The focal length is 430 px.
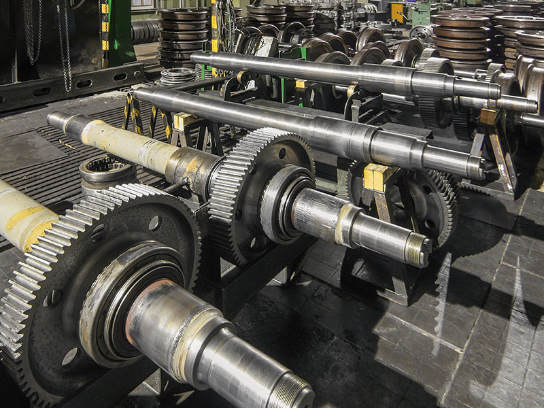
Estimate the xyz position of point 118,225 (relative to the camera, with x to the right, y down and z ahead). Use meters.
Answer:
(-0.48, 0.07, 1.31)

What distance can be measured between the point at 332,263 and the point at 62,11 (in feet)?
18.0

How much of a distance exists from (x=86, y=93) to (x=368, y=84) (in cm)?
480

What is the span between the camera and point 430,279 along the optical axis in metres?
3.06

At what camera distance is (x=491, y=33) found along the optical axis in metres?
7.20

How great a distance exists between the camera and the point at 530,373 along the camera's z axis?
2307 millimetres

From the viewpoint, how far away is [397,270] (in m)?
2.79

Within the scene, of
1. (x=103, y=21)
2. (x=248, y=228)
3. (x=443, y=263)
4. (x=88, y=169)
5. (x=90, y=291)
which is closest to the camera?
(x=90, y=291)

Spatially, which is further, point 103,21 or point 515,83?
point 103,21

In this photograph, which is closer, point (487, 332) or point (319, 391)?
point (319, 391)

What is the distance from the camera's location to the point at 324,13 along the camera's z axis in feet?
35.1

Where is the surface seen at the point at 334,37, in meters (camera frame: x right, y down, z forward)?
(0.87, -2.33, 6.12)

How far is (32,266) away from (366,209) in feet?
7.50

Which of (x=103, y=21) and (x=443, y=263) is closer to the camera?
(x=443, y=263)

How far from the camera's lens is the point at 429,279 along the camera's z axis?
306 cm

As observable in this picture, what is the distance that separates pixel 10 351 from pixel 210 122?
9.53ft

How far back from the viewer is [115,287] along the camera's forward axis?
1.23 meters

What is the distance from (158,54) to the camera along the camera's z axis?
1099cm

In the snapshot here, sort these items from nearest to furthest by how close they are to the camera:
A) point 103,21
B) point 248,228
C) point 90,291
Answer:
point 90,291 < point 248,228 < point 103,21

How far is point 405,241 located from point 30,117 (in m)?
5.29

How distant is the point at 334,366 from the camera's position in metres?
2.32

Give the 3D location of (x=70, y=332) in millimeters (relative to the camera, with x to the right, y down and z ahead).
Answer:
(-613, 390, 1274)

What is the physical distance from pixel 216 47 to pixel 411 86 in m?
4.42
